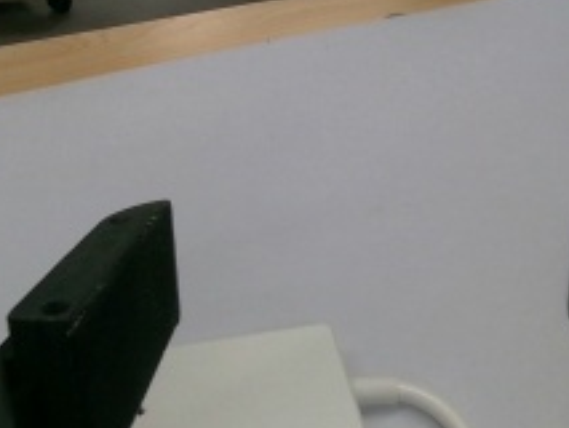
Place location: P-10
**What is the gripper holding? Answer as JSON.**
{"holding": null}

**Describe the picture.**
A black gripper finger reaches in from the lower left over a pale surface with a wooden edge, next to a flat white device with a white cable.

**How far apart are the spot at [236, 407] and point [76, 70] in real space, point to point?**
29.5 centimeters

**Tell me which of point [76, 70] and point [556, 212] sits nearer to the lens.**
point [556, 212]

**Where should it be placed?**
At P-10

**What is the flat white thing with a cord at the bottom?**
It looks like a white adapter or charger with a cable coming out of its side.

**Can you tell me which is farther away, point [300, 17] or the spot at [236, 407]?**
point [300, 17]

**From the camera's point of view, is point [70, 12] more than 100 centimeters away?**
yes

